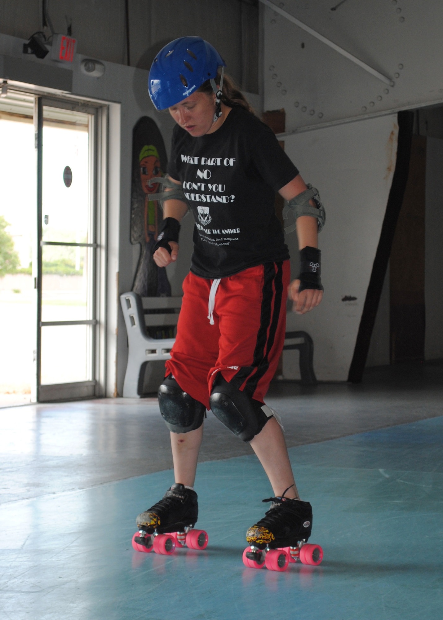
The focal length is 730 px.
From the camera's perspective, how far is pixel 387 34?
6762 mm

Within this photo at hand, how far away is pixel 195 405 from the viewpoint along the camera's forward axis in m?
2.28

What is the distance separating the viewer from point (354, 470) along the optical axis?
11.3 ft

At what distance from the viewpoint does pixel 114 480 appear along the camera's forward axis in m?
3.23

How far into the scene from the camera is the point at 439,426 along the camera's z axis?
4719 millimetres

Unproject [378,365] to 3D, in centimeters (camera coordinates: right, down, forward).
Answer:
(200, 70, 920)

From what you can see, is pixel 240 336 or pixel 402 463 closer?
pixel 240 336

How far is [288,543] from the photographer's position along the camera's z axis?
2.13m

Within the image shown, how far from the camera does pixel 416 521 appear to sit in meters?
2.58

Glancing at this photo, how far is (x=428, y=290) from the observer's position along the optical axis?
9.82 meters

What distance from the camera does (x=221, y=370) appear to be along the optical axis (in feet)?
7.14

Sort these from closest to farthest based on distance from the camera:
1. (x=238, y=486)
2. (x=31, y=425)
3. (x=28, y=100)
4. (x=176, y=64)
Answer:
1. (x=176, y=64)
2. (x=238, y=486)
3. (x=31, y=425)
4. (x=28, y=100)

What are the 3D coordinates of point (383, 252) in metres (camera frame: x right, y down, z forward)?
(1.59, -0.57, 7.11)

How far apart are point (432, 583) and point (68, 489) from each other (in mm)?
1629

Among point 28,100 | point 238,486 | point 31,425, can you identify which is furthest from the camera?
point 28,100

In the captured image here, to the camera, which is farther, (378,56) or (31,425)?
(378,56)

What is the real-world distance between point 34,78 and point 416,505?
177 inches

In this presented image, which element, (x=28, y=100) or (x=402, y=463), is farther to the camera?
(x=28, y=100)

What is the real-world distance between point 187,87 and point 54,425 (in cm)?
332

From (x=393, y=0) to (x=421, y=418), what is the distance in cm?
399

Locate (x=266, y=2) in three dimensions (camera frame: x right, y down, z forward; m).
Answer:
(0.44, -2.96, 6.99)

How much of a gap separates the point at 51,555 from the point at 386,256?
18.2ft

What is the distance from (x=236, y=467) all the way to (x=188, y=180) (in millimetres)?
1689
